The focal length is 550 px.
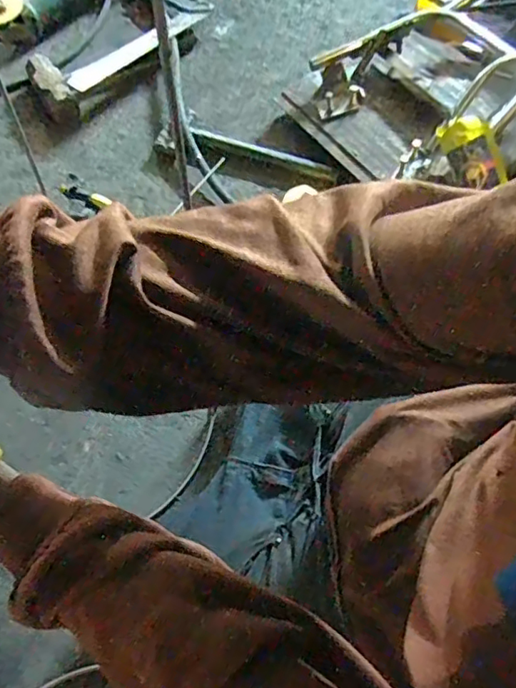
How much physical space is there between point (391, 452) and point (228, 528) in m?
0.23

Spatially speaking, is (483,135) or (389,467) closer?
(389,467)

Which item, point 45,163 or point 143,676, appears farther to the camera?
point 45,163

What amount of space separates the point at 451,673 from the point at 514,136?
88.4cm

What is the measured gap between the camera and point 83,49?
3.777 ft

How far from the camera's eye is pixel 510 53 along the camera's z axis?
950 millimetres

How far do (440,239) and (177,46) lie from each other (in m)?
1.05

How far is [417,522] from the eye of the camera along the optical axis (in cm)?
40.4

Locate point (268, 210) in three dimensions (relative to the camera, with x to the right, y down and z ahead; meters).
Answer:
(0.004, -0.060, 0.263)

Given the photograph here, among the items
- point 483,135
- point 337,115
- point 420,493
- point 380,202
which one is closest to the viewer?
point 380,202

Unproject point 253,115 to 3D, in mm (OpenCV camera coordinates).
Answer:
(-13, -421, 1097)

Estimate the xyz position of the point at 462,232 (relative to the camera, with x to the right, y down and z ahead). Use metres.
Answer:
(0.080, -0.043, 0.231)

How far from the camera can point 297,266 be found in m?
0.24

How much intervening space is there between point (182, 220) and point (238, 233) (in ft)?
0.09

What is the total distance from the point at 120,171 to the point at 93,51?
1.025 ft

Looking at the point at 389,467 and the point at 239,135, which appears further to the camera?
the point at 239,135

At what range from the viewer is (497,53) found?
0.98m

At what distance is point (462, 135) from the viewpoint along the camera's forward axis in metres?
0.85

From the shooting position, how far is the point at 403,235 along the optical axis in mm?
244

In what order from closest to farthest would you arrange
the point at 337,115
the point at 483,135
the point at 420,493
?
the point at 420,493 → the point at 483,135 → the point at 337,115

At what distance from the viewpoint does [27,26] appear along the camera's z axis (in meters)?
1.11

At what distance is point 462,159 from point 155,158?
509 millimetres

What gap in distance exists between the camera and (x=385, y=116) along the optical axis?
1.01 metres
